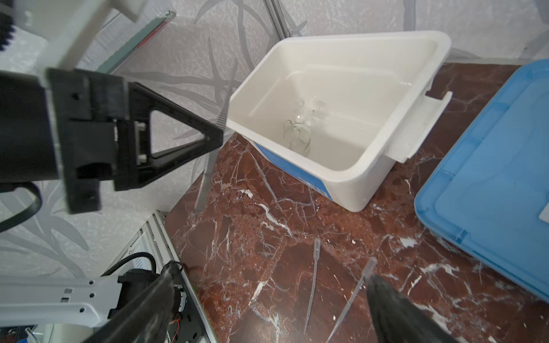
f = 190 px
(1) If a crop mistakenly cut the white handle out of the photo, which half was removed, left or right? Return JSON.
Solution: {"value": "right"}
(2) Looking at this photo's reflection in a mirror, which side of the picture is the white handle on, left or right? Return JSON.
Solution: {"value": "left"}
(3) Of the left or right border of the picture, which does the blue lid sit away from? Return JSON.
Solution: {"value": "left"}
